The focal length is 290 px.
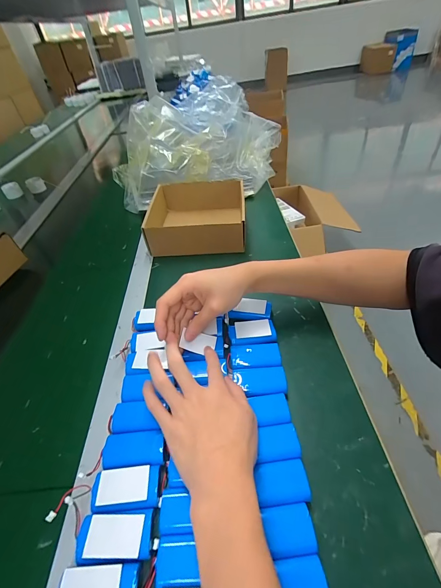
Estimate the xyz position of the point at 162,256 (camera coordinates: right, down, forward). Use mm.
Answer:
(-120, -78, 595)

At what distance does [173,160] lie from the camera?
2.274ft

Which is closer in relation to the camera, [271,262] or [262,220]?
[271,262]

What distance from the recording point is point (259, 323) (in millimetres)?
429

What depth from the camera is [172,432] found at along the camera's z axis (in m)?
0.295

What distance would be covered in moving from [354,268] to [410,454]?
2.828 feet

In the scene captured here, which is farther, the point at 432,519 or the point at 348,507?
the point at 432,519

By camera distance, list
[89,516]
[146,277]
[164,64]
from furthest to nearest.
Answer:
[164,64]
[146,277]
[89,516]

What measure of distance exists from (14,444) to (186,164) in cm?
60.5

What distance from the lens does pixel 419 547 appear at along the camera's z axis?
0.255 meters

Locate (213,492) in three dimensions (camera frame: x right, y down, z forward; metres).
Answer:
(-0.005, 0.159, 0.232)

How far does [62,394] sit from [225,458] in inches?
10.48

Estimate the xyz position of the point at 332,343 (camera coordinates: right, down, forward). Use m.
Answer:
(0.162, 0.071, 0.416)

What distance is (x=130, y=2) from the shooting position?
80.7cm

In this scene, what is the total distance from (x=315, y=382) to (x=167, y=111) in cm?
68.1

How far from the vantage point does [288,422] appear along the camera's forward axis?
32.6 centimetres

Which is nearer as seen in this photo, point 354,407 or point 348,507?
point 348,507

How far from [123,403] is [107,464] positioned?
0.069 meters

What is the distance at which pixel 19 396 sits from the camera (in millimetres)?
400

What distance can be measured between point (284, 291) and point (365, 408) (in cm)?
17.6

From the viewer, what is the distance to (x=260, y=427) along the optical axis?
327 millimetres

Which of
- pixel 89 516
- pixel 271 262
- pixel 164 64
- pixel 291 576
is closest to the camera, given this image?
pixel 291 576

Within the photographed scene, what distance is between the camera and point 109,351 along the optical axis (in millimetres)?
445
